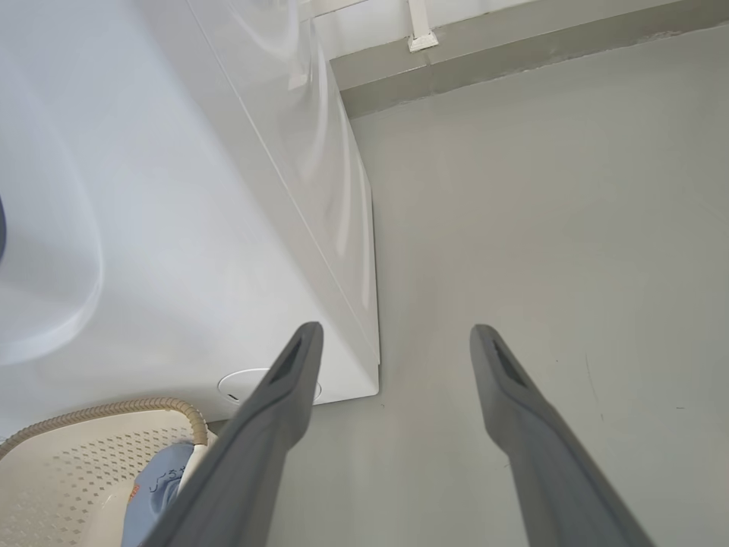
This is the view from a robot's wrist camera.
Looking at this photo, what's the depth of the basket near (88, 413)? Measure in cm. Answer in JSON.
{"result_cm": 37.8}

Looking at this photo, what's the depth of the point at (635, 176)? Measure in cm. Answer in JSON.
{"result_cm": 50.0}

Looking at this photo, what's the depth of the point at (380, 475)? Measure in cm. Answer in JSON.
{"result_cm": 37.7}

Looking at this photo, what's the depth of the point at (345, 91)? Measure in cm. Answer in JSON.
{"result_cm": 81.1}

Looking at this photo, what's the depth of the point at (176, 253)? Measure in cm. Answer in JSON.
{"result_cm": 23.5}

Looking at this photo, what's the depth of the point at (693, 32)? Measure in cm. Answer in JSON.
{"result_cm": 67.0}

